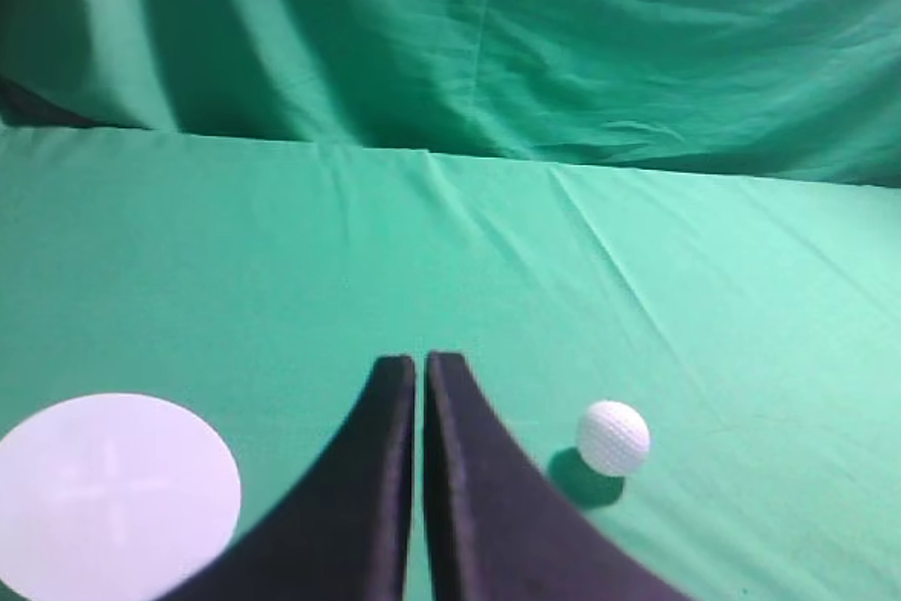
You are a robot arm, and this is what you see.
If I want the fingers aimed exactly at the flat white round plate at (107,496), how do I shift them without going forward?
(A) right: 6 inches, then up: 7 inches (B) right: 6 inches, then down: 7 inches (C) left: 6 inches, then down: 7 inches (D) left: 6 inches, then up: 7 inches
C
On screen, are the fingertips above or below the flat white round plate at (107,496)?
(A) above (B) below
A
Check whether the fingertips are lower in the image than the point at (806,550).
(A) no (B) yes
A
